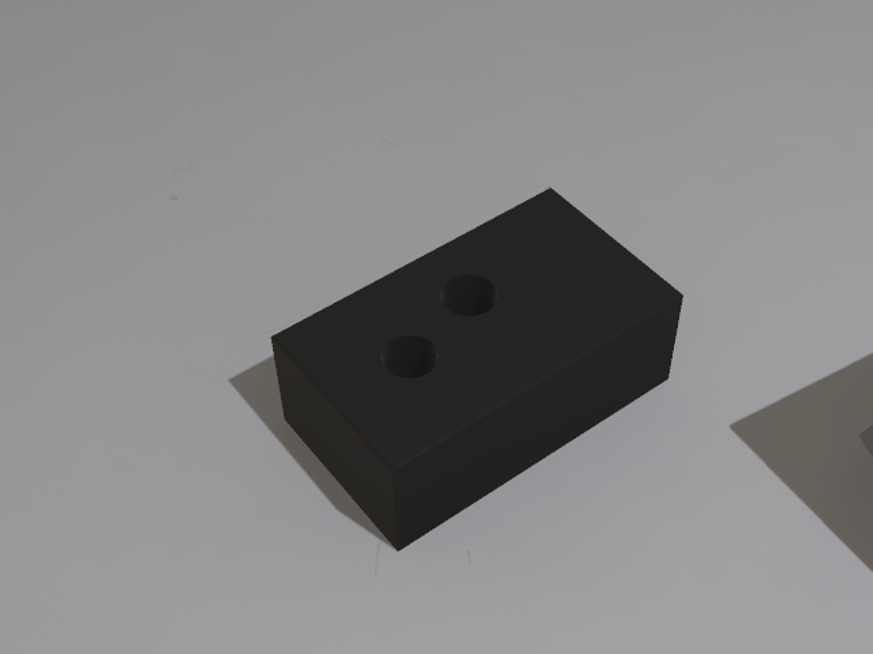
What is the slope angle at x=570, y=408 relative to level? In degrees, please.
90°.
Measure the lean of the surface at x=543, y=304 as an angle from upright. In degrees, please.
90°.
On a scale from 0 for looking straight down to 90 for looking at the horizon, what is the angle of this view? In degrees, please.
42°.
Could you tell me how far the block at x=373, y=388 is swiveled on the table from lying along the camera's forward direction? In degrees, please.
54°.
